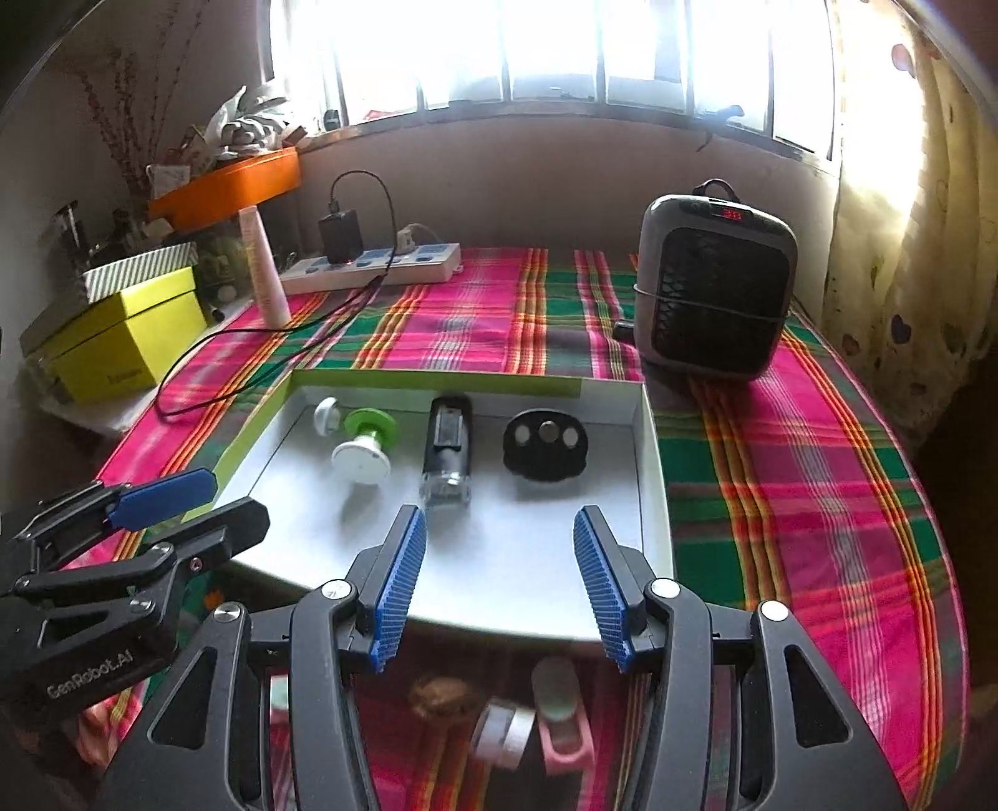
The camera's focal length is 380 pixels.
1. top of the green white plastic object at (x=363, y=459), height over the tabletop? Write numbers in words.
three centimetres
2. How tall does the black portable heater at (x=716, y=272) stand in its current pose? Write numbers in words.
thirteen centimetres
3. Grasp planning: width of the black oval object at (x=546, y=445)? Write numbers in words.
five centimetres
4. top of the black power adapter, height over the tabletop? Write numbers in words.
nine centimetres
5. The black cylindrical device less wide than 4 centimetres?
yes
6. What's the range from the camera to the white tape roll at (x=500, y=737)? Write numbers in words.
ten centimetres
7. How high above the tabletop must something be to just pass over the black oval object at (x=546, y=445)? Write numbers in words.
three centimetres
